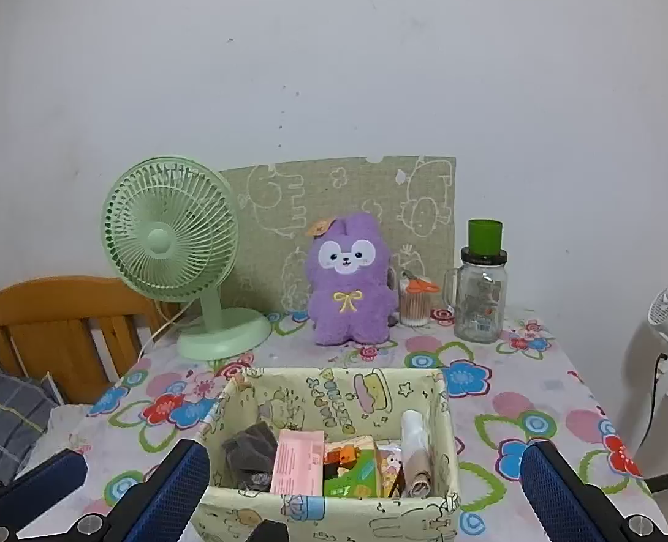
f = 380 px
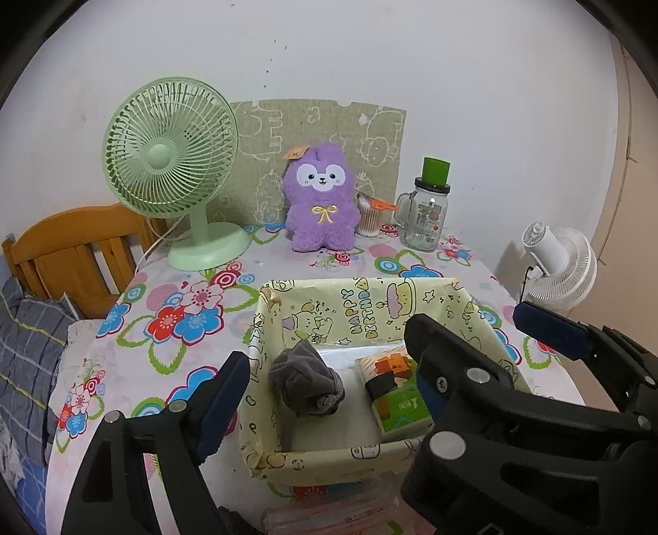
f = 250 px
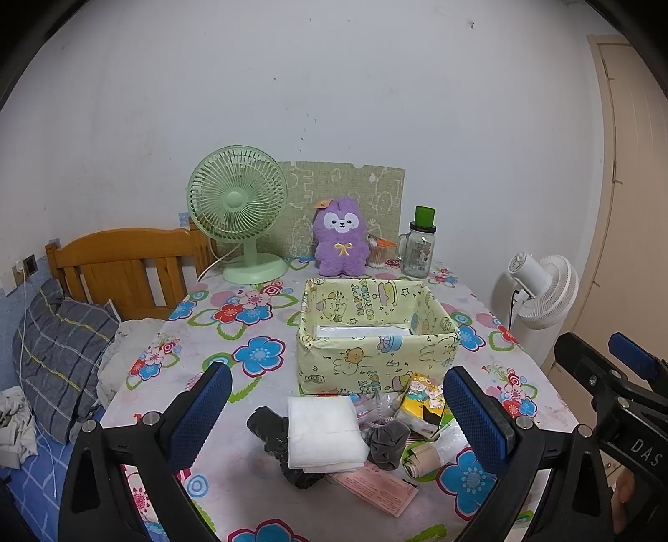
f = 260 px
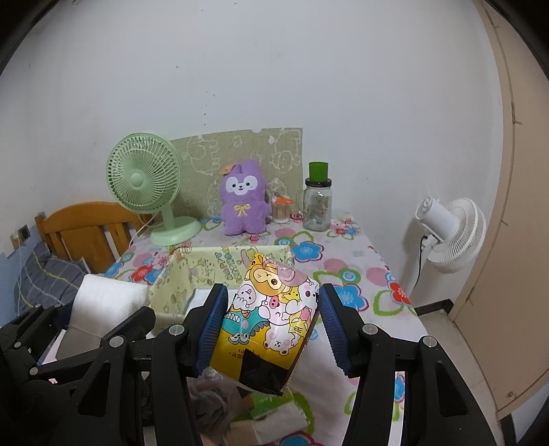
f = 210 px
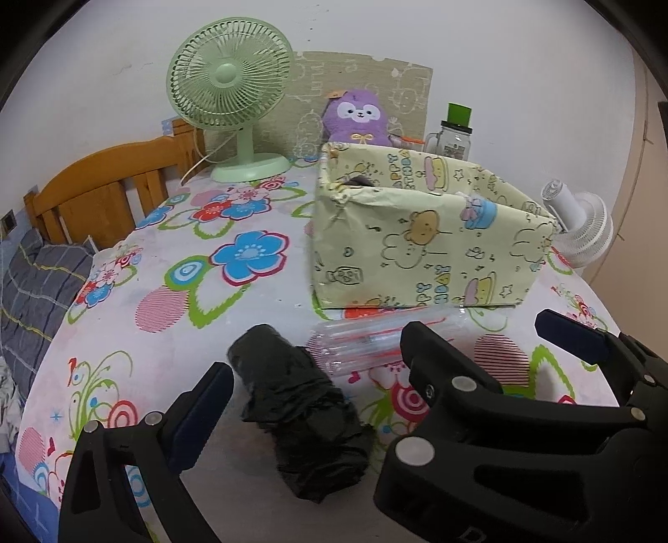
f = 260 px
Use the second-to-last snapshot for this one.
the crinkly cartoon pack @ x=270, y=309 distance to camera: 10.7 centimeters
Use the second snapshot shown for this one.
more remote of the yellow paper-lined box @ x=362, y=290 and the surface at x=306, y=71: The surface at x=306, y=71
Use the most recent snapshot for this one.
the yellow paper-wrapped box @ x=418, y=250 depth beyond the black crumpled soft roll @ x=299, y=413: 5.3 centimeters
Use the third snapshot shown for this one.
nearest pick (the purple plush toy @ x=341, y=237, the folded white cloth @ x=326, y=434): The folded white cloth
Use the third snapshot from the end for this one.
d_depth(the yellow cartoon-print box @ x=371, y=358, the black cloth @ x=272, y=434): 5.5 centimeters
